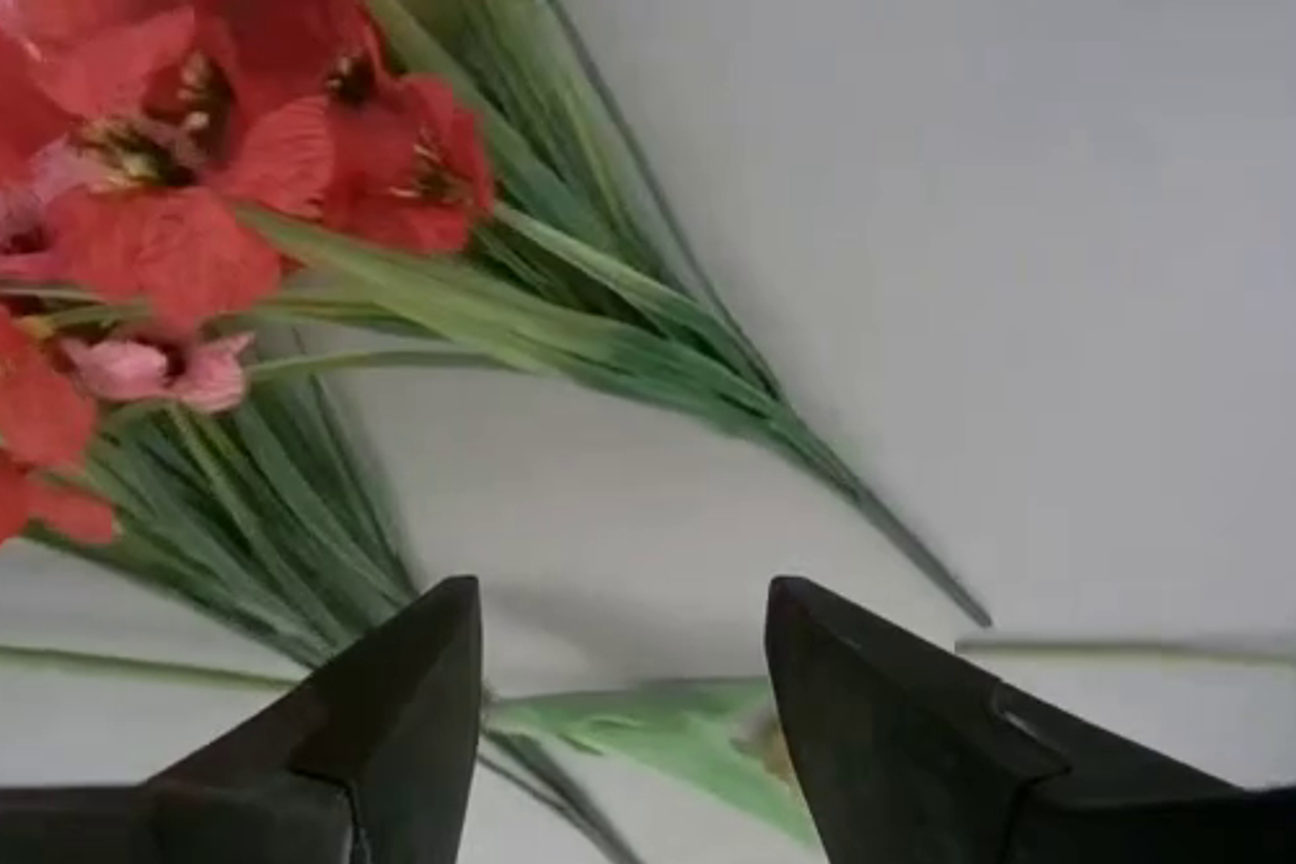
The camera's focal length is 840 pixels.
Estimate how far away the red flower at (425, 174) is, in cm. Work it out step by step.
True size: about 2.7 cm
Edges: (382, 243), (467, 110)
Size in pixels = sqrt((467 - 382)^2 + (243 - 110)^2) = 158 px
Depth = focal length * true size / size in pixels = 840 * 2.7 / 158 = 14.4 cm
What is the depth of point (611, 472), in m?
0.215
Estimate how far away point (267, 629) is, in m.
0.209
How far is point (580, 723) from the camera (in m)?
0.246
